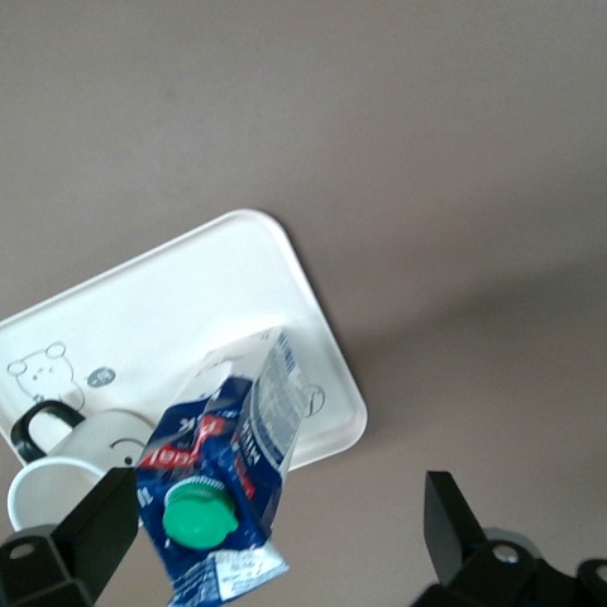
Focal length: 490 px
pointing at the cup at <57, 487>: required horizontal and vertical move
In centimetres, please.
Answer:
20.6 to the left, 12.1 down
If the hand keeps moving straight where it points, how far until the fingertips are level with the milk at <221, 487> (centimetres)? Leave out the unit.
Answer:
6.2
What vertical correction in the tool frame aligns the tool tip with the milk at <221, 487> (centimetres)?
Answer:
3.3 down
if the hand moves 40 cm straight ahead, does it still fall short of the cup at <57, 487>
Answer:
no
